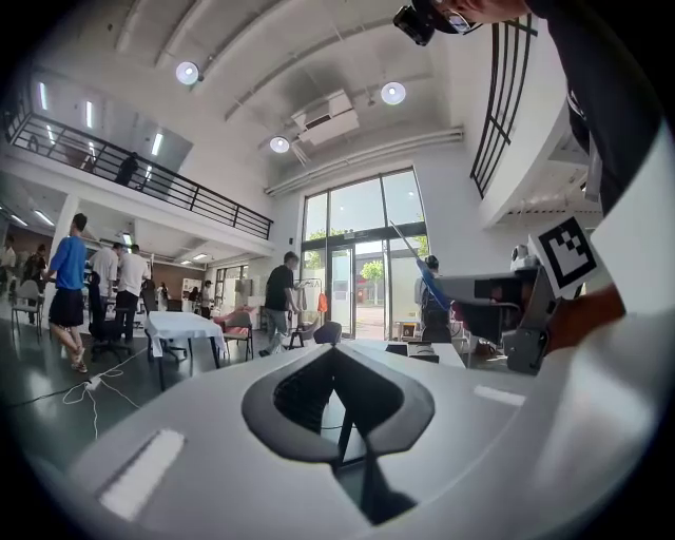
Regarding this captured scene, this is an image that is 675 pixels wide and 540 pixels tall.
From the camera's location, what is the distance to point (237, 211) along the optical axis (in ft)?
13.598

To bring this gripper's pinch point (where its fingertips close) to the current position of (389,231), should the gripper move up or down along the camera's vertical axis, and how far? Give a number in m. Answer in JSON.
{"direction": "up", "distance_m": 0.929}

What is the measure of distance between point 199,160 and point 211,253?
3.250 meters

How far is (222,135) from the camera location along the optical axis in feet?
11.298

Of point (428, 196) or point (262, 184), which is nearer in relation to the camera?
point (428, 196)

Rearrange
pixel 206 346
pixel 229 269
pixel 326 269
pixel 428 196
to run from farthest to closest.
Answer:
pixel 229 269 > pixel 326 269 > pixel 428 196 > pixel 206 346

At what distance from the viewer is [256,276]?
482.0 centimetres

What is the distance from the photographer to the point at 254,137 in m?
4.101

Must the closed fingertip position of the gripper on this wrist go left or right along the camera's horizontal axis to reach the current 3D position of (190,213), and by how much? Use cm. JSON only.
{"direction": "left", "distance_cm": 319.0}

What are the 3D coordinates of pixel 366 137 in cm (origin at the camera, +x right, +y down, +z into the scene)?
(103.1, -401.6, 408.3)

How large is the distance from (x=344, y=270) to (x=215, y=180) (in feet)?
14.623

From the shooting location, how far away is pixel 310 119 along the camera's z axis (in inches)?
109.29

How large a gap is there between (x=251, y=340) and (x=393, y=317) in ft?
9.710

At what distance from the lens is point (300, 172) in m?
5.019

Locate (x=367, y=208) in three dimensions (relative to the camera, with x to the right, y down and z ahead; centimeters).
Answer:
(94.8, -162.0, 420.0)

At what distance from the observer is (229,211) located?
4.036 meters

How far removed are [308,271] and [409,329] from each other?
3095 mm

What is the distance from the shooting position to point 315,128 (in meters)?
3.300

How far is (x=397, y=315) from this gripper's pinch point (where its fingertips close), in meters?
3.765

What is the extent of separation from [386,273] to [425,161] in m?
3.144

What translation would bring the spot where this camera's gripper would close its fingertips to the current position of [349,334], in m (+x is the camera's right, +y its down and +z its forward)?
(0.400, 1.665, 3.676)

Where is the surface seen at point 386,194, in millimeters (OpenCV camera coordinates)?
(1463, -1986, 4029)

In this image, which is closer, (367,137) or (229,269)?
(367,137)

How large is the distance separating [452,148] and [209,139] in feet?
22.446

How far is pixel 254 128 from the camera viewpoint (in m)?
3.767

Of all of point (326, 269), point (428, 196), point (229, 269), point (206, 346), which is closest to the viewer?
point (206, 346)

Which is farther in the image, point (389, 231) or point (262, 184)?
point (262, 184)
